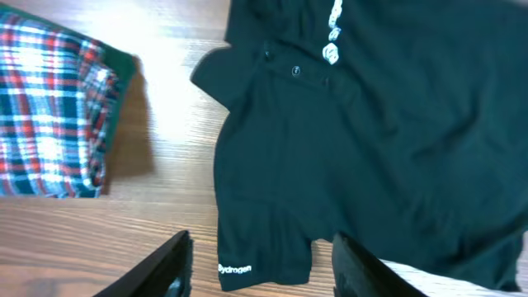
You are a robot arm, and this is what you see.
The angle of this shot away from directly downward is 9°.
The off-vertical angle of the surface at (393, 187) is 90°.
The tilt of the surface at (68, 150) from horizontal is 1°.
